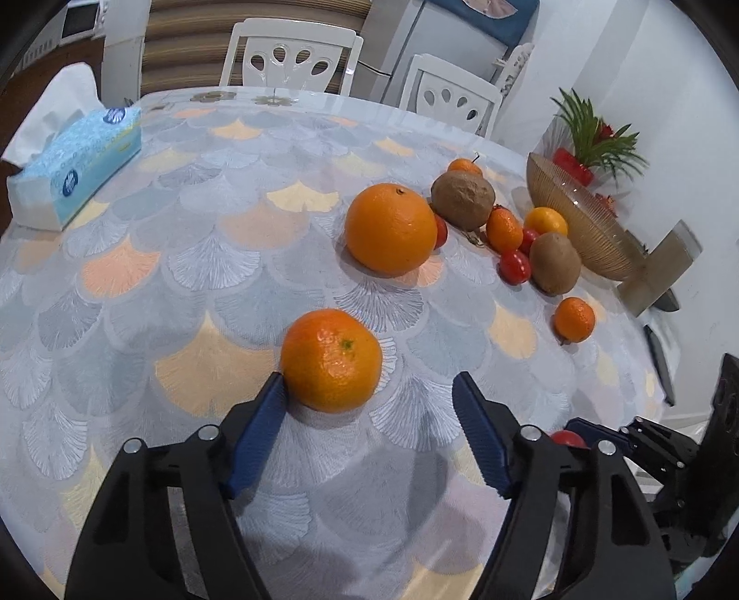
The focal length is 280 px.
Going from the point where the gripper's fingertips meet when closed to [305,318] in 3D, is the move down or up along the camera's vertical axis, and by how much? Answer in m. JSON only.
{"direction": "up", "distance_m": 0.029}

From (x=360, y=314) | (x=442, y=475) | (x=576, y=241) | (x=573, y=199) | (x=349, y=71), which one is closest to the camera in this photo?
(x=442, y=475)

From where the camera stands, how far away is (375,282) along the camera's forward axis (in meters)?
0.176

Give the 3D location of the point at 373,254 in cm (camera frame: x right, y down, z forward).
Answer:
(0.2, -2.8, 16.0)

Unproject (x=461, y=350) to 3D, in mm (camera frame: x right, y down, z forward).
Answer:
(55, 28, 165)

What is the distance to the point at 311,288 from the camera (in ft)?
0.515

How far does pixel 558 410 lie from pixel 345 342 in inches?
6.55

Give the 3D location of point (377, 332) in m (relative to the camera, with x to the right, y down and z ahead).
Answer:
(0.004, 0.015, 0.154)

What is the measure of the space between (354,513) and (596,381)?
0.783 feet

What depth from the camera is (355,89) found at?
1.106 meters

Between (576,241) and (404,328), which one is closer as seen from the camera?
(404,328)

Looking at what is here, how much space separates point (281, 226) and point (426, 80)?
32.15 inches

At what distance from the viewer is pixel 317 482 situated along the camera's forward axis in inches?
3.90

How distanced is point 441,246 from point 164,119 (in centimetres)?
35.8

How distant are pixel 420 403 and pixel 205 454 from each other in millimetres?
104

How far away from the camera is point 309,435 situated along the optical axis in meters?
0.111

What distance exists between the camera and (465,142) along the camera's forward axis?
1.747 ft

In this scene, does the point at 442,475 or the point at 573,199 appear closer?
the point at 442,475

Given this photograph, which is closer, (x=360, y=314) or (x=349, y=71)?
(x=360, y=314)

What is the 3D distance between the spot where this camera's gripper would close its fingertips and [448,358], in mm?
54

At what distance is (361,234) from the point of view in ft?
0.514

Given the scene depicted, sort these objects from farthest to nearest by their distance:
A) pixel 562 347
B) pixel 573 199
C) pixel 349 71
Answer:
pixel 349 71
pixel 573 199
pixel 562 347

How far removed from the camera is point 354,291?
0.546 ft

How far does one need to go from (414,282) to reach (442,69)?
0.851 m

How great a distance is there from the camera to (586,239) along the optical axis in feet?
0.884

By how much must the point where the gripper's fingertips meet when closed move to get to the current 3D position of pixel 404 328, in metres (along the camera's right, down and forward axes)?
(0.020, -0.021, 0.031)

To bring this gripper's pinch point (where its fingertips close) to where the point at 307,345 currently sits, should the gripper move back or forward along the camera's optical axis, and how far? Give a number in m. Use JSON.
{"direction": "back", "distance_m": 0.027}
